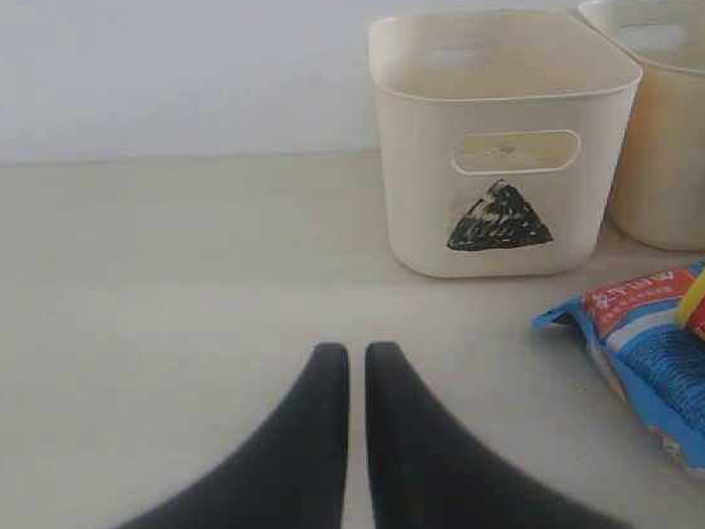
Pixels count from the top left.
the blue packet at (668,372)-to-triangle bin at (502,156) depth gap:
17.6 cm
